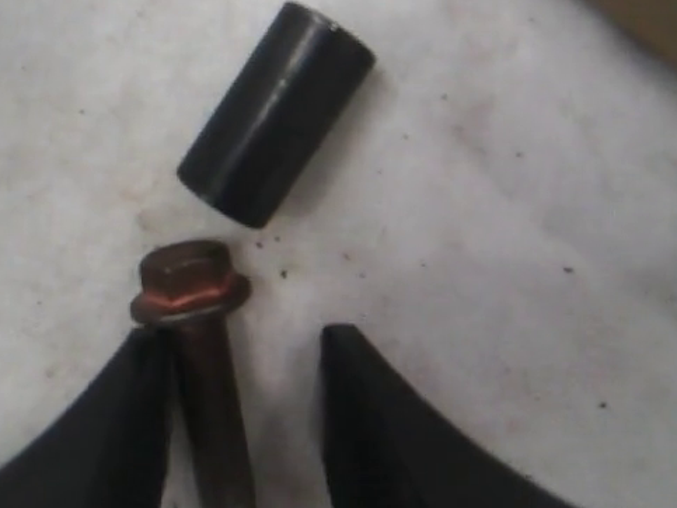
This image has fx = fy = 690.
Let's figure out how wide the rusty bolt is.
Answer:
Best guess: 17 millimetres.
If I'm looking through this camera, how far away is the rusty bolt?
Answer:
Roughly 108 millimetres from the viewpoint.
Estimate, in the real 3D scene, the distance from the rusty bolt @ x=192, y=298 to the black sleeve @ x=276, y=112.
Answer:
approx 32 millimetres
